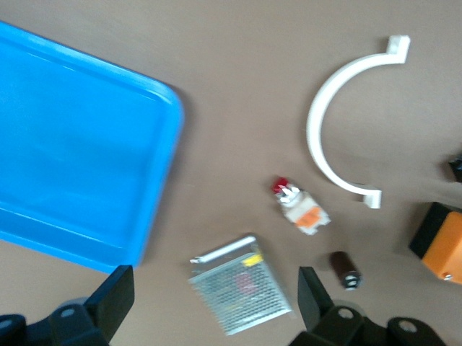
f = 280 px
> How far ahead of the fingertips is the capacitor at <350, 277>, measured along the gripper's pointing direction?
18.4cm
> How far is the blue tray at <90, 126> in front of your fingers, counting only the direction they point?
19.2cm
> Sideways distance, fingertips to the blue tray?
left 16.7cm
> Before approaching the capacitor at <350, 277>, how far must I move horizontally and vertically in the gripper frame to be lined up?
right 15.9cm and down 8.4cm
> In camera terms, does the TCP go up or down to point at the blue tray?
up
